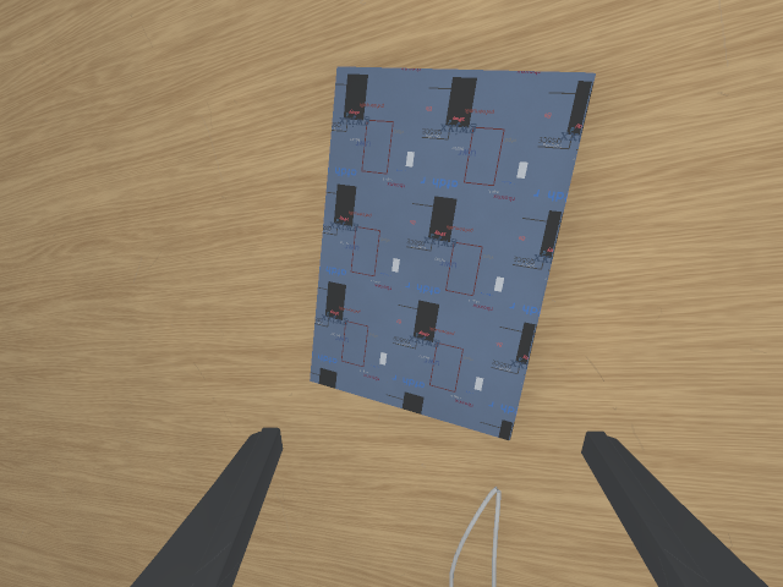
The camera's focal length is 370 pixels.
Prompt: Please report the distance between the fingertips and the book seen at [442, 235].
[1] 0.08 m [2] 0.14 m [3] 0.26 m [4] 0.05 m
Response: [2] 0.14 m

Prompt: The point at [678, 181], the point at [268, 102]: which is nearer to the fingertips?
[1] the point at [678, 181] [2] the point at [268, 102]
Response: [1] the point at [678, 181]

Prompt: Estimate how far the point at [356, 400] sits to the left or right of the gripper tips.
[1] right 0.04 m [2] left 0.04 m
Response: [2] left 0.04 m

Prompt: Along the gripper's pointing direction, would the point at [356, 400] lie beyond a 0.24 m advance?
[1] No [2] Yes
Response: [1] No

